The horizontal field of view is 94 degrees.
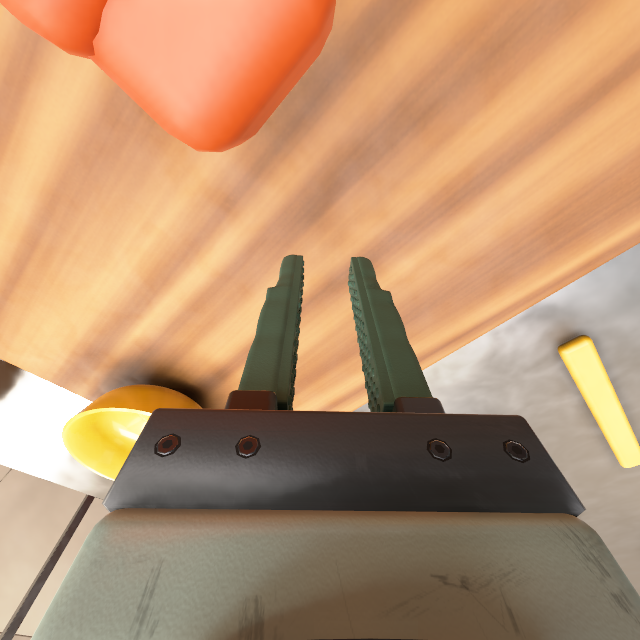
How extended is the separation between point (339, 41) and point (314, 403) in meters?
0.262

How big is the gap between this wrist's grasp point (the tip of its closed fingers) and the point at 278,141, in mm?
76

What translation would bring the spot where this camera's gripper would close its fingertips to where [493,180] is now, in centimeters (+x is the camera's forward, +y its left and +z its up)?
(1.0, -9.9, 5.5)

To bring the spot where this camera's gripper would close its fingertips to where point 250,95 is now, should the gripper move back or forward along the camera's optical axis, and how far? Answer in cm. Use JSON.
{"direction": "back", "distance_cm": 10.1}

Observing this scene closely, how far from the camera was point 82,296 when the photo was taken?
8.68 inches

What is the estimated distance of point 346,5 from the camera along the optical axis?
134 millimetres

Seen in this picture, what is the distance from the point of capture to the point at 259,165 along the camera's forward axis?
17.1cm

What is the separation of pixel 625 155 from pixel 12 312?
42.5 centimetres

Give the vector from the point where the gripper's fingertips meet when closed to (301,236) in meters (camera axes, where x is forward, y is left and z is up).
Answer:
(0.029, 0.016, 0.027)

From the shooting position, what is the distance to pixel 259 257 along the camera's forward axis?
0.203m

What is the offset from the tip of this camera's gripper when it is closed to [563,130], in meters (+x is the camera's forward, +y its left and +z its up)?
(-0.005, -0.129, 0.075)

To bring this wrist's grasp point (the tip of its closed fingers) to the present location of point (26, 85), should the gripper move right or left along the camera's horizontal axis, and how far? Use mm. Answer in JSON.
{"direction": "left", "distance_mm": 152}

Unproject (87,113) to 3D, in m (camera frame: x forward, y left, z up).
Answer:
(0.156, 0.123, 0.109)

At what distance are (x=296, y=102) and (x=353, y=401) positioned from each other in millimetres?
240

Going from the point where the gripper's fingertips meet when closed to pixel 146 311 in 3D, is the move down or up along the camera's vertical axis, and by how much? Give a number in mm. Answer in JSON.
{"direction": "down", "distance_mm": 22}

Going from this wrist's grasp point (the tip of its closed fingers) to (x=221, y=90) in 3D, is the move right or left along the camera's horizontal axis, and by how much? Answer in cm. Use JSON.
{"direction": "left", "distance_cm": 2.4}

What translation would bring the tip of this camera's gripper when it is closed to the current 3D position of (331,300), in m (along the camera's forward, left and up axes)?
(0.057, -0.005, -0.013)

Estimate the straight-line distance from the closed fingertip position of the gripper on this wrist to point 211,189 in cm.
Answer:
8.6

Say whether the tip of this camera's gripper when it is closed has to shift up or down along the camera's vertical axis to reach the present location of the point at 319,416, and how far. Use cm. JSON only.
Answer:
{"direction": "down", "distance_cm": 4.9}

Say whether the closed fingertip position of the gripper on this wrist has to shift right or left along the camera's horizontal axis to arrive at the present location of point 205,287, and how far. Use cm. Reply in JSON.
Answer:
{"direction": "left", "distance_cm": 8.7}
